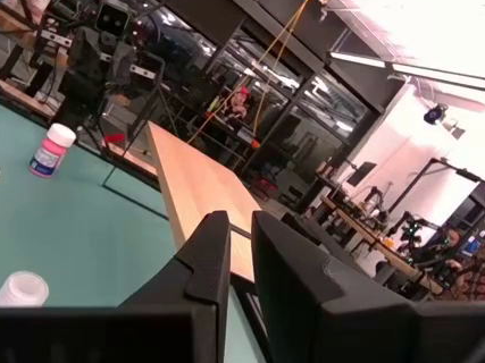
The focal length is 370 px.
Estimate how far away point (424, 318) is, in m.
0.037
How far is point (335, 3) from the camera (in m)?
3.873
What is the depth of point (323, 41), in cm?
403.4
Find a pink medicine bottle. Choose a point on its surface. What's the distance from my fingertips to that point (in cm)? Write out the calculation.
Where the fingertips would meet: at (247, 231), depth ≈ 10.9 cm
Pink medicine bottle: at (59, 140), depth ≈ 54.0 cm
Ahead = object depth - fingertip depth = 54.0 - 10.9 = 43.1 cm
Right of the fingertips ≈ -23.2 cm
Down from the fingertips ≈ -6.0 cm
Distance = √(ahead² + right² + down²) = √(43.1² + (-23.2)² + (-6.0)²) = 49.3 cm
